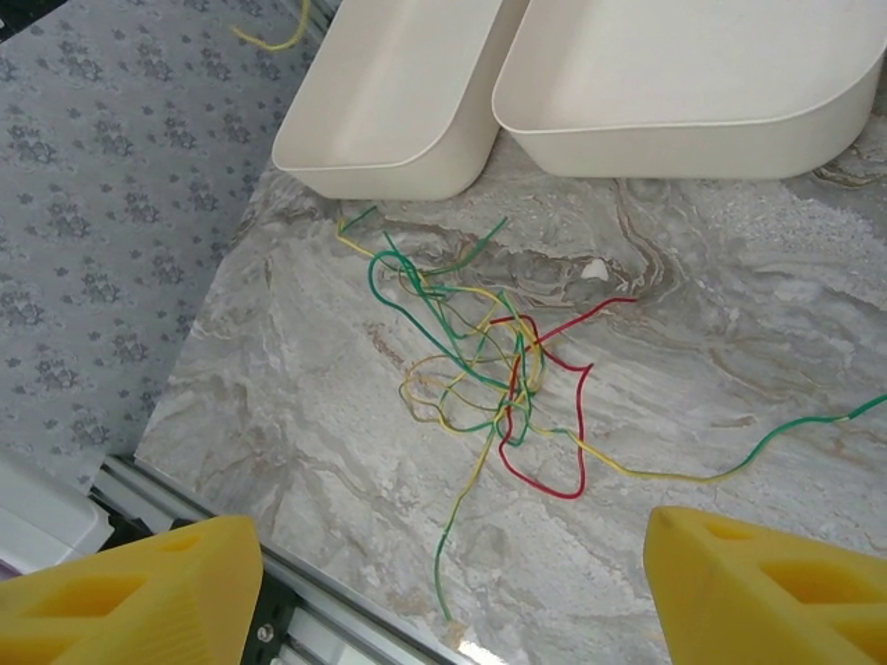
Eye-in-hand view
Relative to the jaws, the side-to-side position of the tray at column 679, row 89 is 19 centimeters right.
The along-axis distance from the fingertips to the tray at column 679, row 89 works out to 40 centimeters.
